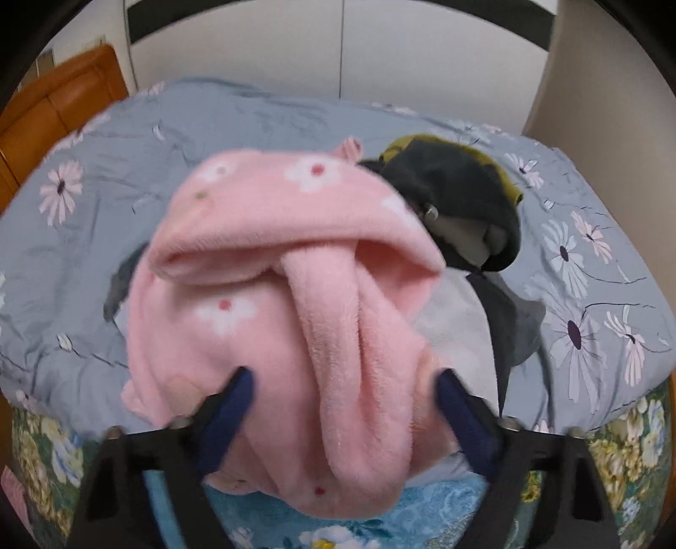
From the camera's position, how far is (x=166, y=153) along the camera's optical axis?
0.48 m

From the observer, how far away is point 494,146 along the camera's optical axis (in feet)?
2.04

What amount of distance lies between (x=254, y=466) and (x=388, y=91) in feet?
4.21

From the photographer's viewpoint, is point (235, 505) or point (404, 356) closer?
point (404, 356)

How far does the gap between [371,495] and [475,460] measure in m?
0.06

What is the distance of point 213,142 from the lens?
1.794ft

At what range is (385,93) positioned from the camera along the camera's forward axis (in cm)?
89.3

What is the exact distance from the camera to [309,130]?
59.2 centimetres

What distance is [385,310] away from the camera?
0.384 ft

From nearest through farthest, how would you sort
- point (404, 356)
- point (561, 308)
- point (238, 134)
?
point (404, 356), point (561, 308), point (238, 134)

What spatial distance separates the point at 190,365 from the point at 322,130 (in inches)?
26.09

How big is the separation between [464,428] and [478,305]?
0.512 feet

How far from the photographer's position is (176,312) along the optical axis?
13.7cm

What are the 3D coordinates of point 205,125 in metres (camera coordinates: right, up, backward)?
(-0.381, 0.478, -0.552)

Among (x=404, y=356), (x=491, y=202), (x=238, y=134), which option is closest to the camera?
(x=404, y=356)

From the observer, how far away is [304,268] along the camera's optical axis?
114 millimetres

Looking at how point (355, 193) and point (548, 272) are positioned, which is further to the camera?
point (548, 272)

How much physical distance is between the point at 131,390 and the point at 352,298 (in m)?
0.28

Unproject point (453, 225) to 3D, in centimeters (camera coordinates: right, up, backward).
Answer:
(10.3, 6.1, -21.3)

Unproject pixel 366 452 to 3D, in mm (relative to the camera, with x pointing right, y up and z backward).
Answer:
(11, -69, -97)

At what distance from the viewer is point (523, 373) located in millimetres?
268

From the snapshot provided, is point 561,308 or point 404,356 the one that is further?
point 561,308

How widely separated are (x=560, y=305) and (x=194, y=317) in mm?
489
